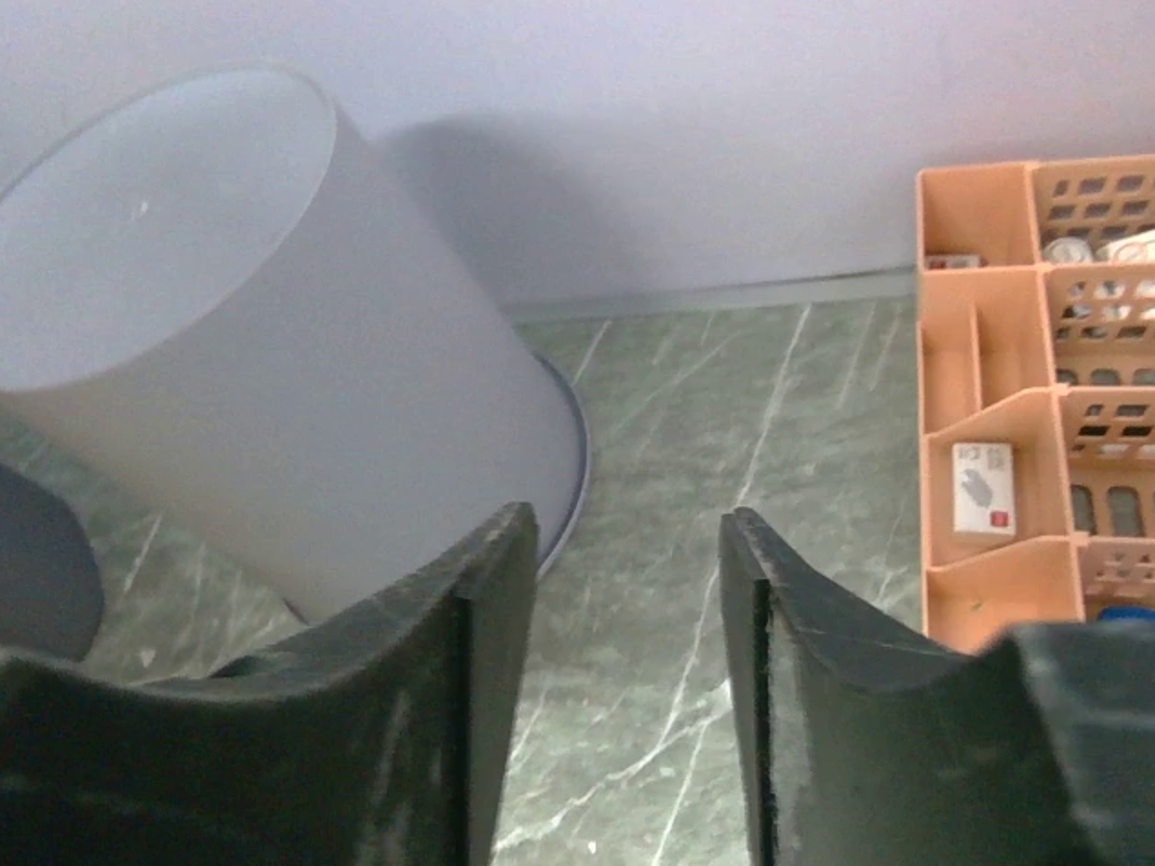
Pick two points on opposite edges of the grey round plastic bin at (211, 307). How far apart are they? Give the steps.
True size ≈ 18.8 cm
Opposite edges: (132, 489), (438, 238)
Size in the image = √((438 - 132)² + (489 - 238)²) = 396 px
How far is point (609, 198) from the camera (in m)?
0.539
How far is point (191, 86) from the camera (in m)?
0.382
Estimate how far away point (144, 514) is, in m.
0.616
